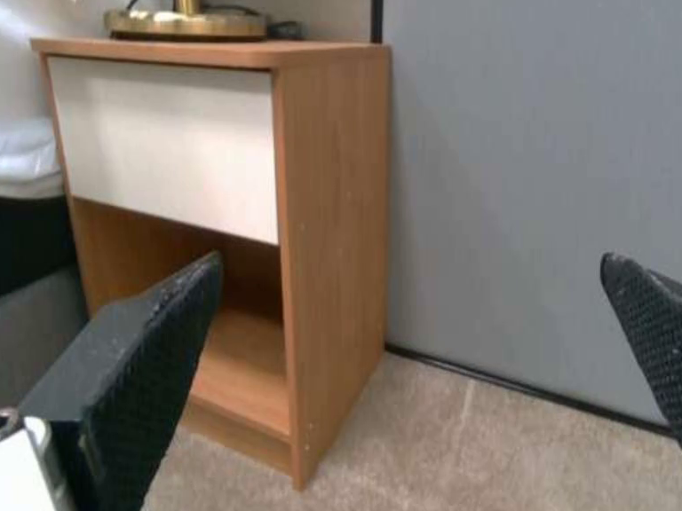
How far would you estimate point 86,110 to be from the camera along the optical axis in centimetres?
57.5

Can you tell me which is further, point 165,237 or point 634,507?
point 165,237

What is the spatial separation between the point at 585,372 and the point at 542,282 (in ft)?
0.466

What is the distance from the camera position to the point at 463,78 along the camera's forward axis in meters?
0.661

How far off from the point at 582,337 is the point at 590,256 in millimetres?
110

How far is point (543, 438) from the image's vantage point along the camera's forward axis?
0.674 metres

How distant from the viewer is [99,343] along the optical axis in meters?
0.089

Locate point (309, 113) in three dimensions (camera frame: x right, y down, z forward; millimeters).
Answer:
(-36, -124, 506)

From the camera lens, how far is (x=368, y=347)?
2.580 ft

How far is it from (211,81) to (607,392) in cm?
70.3

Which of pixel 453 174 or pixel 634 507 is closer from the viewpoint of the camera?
pixel 634 507

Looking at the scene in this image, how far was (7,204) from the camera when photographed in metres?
0.620

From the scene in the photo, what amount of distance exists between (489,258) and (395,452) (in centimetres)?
28.9

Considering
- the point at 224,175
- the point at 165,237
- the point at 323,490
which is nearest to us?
the point at 224,175

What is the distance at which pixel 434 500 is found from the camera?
1.926 ft

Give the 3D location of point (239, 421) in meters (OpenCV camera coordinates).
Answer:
(-0.144, 0.179, 0.631)

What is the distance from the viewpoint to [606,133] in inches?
23.17

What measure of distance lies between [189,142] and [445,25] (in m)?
0.401

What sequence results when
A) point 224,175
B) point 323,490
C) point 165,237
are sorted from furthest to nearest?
point 165,237 > point 323,490 > point 224,175

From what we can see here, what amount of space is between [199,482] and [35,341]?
0.290 metres

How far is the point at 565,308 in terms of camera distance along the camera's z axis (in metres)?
0.688

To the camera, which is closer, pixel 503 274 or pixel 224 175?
pixel 224 175

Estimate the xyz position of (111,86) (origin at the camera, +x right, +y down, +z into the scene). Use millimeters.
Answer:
(-276, -154, 542)
